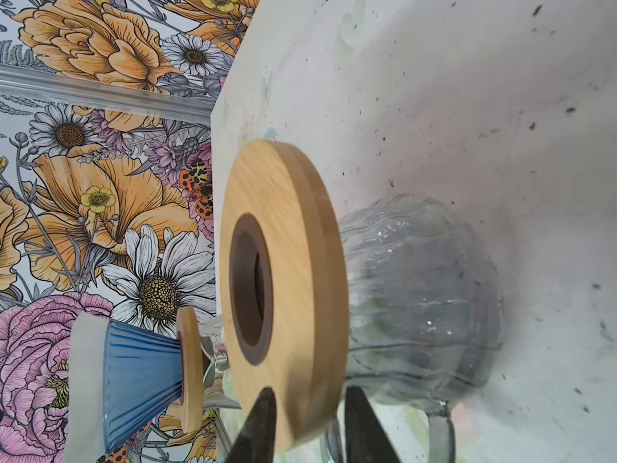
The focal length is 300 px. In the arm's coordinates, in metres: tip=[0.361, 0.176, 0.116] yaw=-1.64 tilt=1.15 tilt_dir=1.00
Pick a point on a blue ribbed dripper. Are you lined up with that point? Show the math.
Blue ribbed dripper: at (136, 379)
Spot straight below the gripper: (306, 403)
Gap right in the image: about -0.174 m
Gap up in the image: about -0.054 m (as if seen from straight overhead; perspective puts the point's pixel above the landing spot)
Image right, in the arm's axes = (cos(yaw), sin(yaw)) = (cos(-1.64), sin(-1.64)) = (-0.069, -0.998)
Image up, in the arm's axes = (-sin(yaw), cos(yaw)) = (0.998, -0.069)
Move = gap right * image right + gap up * image up = -0.174 * (-0.069, -0.998) + (-0.054) * (0.998, -0.069) = (-0.042, 0.177) m
New position = tip + move = (0.361, 0.176) + (-0.042, 0.177) = (0.319, 0.353) m
Distance to move = sqrt((-0.042)^2 + 0.177^2) = 0.182 m
Lined up (within 0.02 m)? 0.182 >= 0.02, so no
